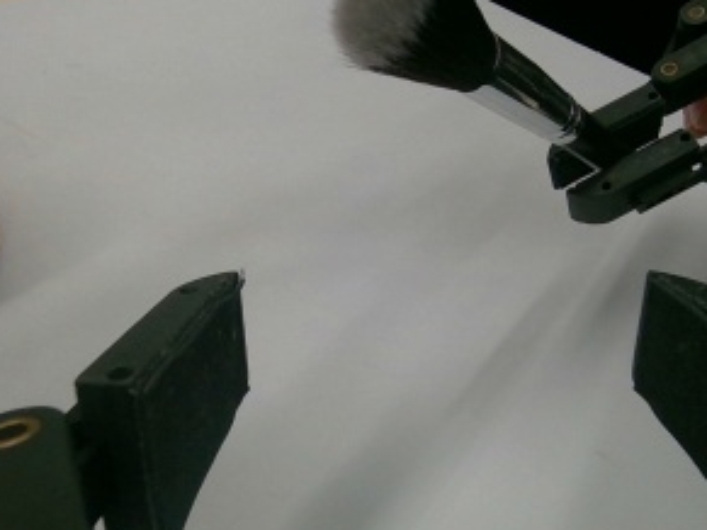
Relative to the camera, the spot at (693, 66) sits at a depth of 16.5cm.
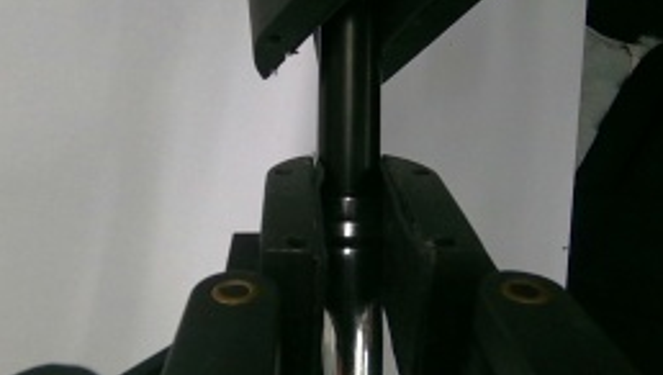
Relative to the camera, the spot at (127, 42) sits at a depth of 19.6cm.
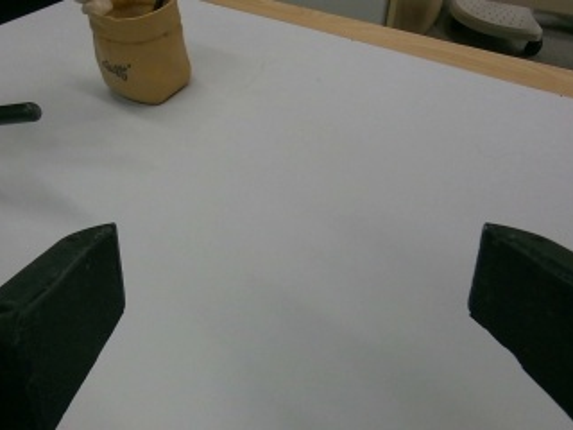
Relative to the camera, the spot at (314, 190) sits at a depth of 27.2cm.
